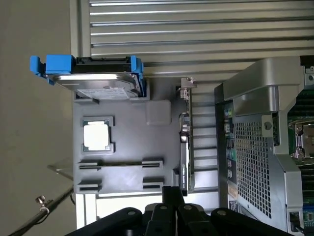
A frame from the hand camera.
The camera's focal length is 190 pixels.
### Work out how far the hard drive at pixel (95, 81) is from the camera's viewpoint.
0.219 metres.

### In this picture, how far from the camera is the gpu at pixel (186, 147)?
0.272 metres.

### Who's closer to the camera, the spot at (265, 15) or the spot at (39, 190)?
The spot at (265, 15).

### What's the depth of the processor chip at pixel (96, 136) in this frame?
0.332 metres.

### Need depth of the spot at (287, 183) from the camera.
0.190 metres.

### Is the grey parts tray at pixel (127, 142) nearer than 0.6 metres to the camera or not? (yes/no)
Yes.

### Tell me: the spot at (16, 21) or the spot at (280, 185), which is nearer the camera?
The spot at (280, 185).

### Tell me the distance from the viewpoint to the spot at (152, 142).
0.350 metres.

